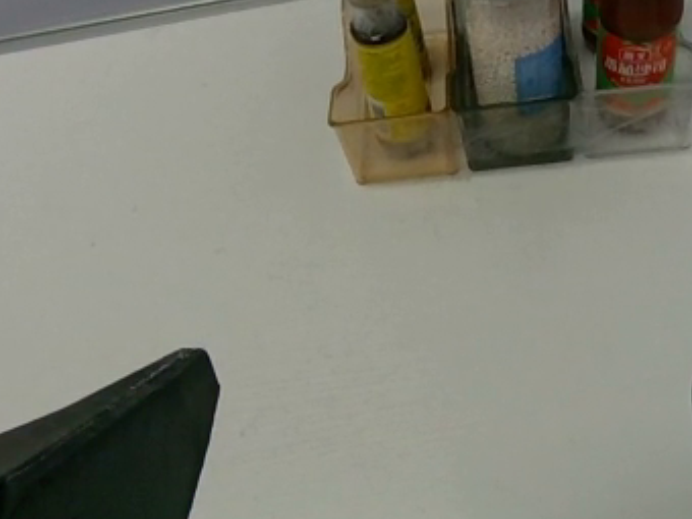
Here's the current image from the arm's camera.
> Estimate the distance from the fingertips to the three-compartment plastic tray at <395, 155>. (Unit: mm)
401 millimetres in a straight line.
